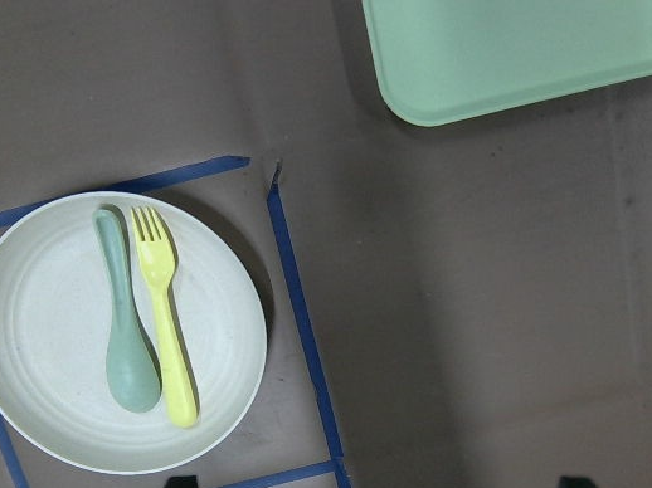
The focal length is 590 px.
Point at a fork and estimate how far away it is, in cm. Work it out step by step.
Location: (155, 252)
Endpoints: (148, 208), (184, 426)
Span in the image = √((184 − 148)² + (426 − 208)²) = 221 px
Actual span ≈ 16.0 cm
Depth = focal length × actual span ÷ span in the image = 590 × 16.0 ÷ 221 = 42.7 cm
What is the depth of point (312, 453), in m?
0.456
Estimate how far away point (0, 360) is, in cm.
42.1
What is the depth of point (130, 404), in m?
0.437
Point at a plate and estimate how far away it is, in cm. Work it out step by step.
Location: (40, 305)
Endpoints: (11, 227), (222, 438)
Span in the image = √((222 − 11)² + (438 − 227)²) = 298 px
Actual span ≈ 20.3 cm
Depth = focal length × actual span ÷ span in the image = 590 × 20.3 ÷ 298 = 40.2 cm
